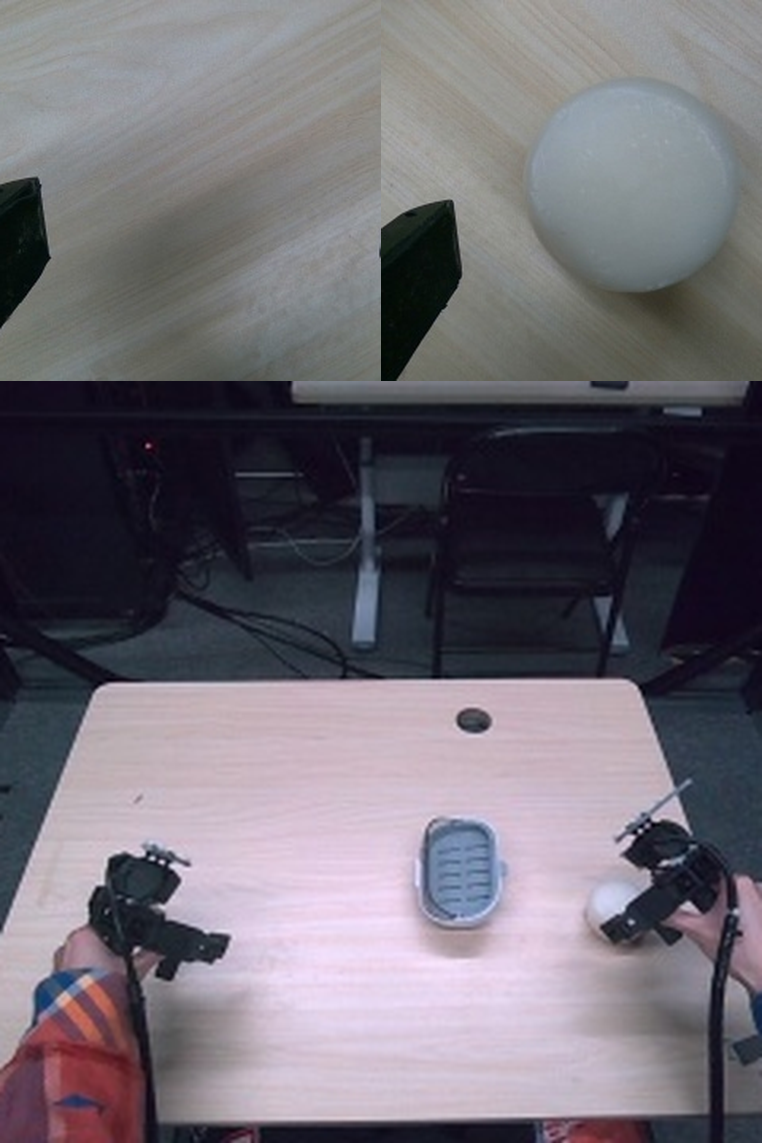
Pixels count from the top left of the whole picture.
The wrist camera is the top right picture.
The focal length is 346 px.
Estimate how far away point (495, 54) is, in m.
0.135
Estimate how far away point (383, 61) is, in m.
0.139
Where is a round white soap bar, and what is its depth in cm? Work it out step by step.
Location: (634, 183)
Endpoints: (579, 275), (688, 94)
Size in the image = sqrt((688 - 579)^2 + (275 - 94)^2) = 211 px
Actual size: about 6.0 cm
Distance from the camera = focal length * actual size / size in the image = 346 * 6.0 / 211 = 9.8 cm
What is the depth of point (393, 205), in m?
0.140
